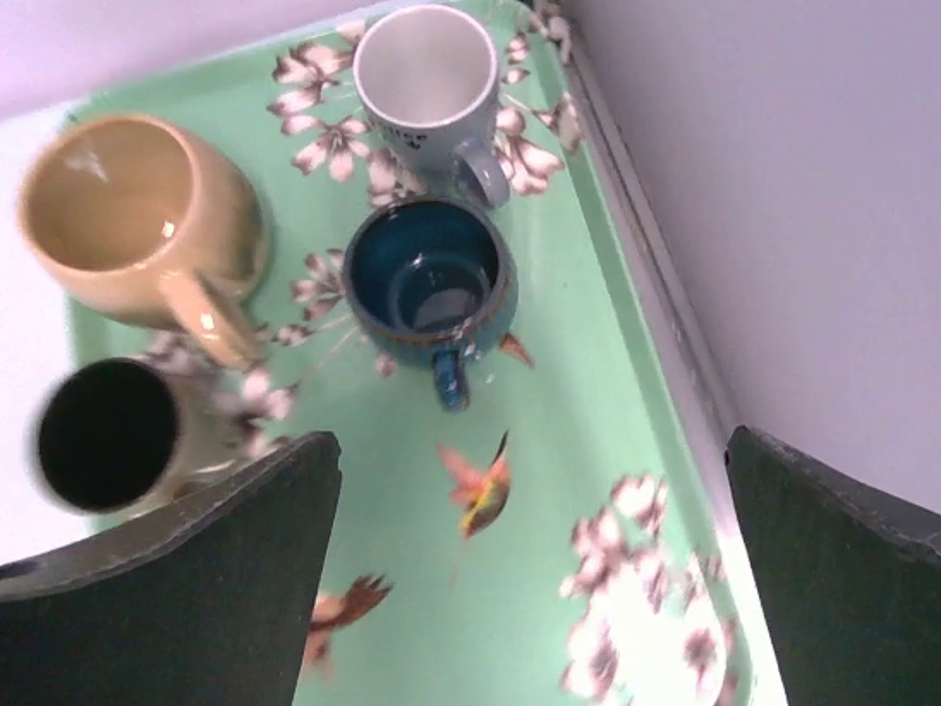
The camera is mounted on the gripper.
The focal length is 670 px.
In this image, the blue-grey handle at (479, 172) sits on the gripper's left.
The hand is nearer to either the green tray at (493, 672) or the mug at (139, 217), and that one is the green tray.
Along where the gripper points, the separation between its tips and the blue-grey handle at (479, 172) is 197 millimeters.
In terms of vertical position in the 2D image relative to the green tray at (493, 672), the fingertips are further up.
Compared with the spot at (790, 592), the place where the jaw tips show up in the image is higher.
